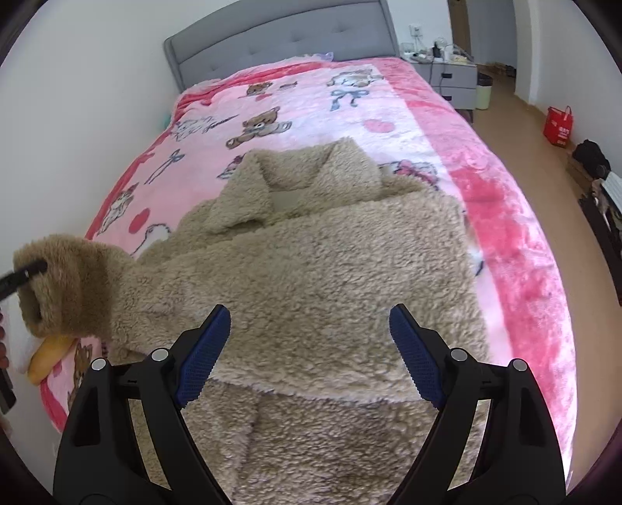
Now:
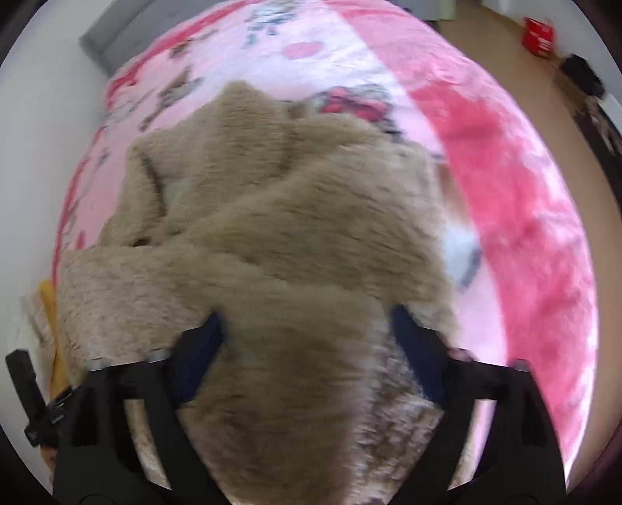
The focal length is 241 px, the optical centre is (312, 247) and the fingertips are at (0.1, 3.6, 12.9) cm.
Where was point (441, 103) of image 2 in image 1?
[468, 180]
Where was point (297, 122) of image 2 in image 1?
[383, 176]
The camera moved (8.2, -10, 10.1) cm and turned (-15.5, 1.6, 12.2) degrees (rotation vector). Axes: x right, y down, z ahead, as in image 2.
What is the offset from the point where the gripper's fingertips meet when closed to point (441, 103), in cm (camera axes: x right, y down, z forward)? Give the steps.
In image 1: (468, 180)
Lens distortion: too large to triangulate
Depth by eye ≈ 19.4 cm
Right of the camera ≈ 13.7 cm
Down from the camera ≈ -15.2 cm
From the fingertips = (right, down, depth) - fingertips = (13.7, -15.2, 19.4) - (0.1, 3.6, 12.9) = (13.6, -18.8, 6.5) cm
Between the fingers? no
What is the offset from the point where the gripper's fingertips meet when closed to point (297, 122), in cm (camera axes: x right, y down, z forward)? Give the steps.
In image 1: (383, 176)
Lens distortion: too large to triangulate
Depth by eye ≈ 19.1 cm
Right of the camera ≈ -1.3 cm
Down from the camera ≈ -10.9 cm
From the fingertips = (right, down, depth) - fingertips = (-1.3, -10.9, 19.1) - (0.1, 3.6, 12.9) = (-1.4, -14.5, 6.2) cm
Between the fingers? no
